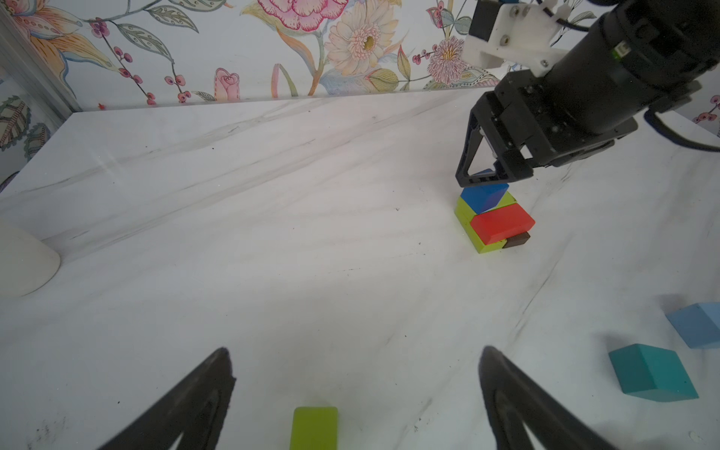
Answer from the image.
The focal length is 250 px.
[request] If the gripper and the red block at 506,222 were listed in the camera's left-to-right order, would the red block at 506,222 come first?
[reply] no
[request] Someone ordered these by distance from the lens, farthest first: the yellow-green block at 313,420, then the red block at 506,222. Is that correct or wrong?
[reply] wrong
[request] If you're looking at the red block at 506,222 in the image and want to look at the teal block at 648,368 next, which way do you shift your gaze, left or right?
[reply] right
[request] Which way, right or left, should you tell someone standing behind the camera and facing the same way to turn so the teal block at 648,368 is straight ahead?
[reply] right
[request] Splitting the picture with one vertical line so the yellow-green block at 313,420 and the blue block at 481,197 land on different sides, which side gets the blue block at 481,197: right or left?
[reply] right
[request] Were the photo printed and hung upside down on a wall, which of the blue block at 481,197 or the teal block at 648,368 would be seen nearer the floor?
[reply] the blue block
